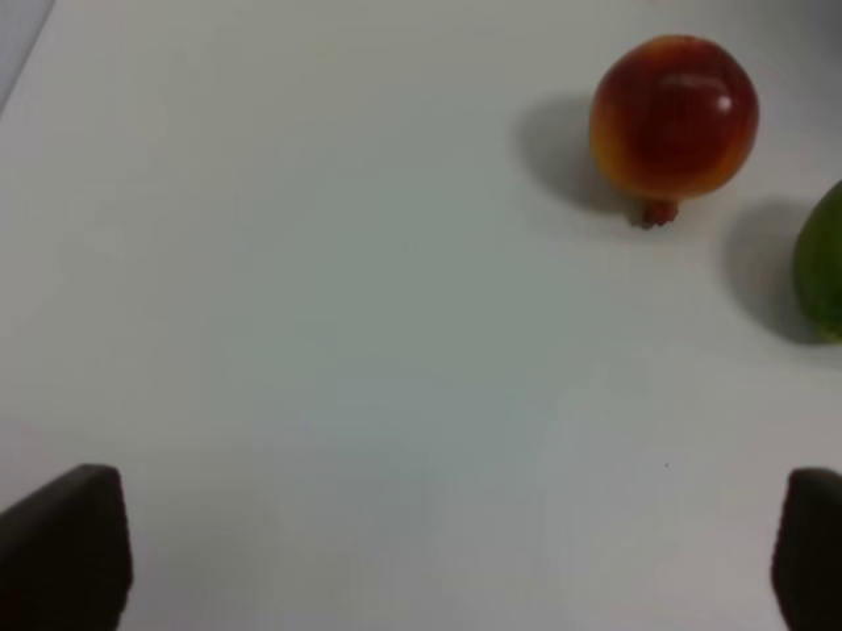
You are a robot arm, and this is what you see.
Relative to where the gripper currently aims, the pomegranate located at 674,118 lies 11 cm right and 2 cm up.
Projected onto the approach axis, the distance from the fingertips to the pomegranate located at 674,118 comes to 27 cm.
Relative to the gripper, the lime located at 822,263 is on the right.
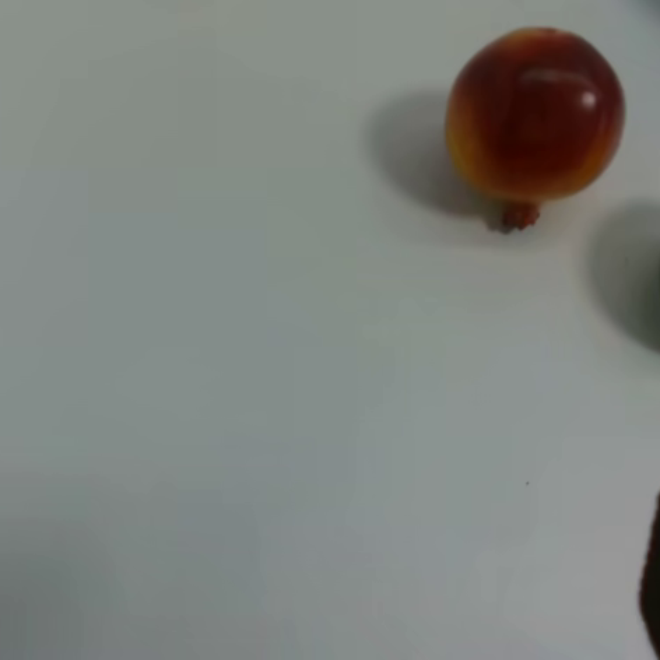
Relative to where the gripper currently aims, the pomegranate located at 533,115 lies 11 cm right and 2 cm up.
Projected onto the approach axis, the distance from the fingertips to the pomegranate located at 533,115 comes to 28 cm.
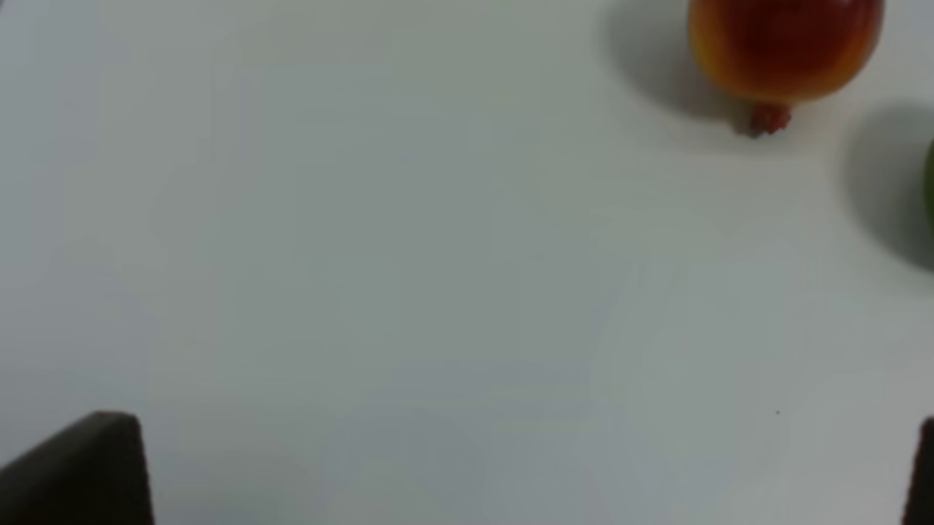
Relative to where the gripper currently aims, the pomegranate located at 787,5 lies 11 cm right and 2 cm up.
Projected onto the approach axis, the distance from the fingertips to the pomegranate located at 787,5 comes to 28 cm.
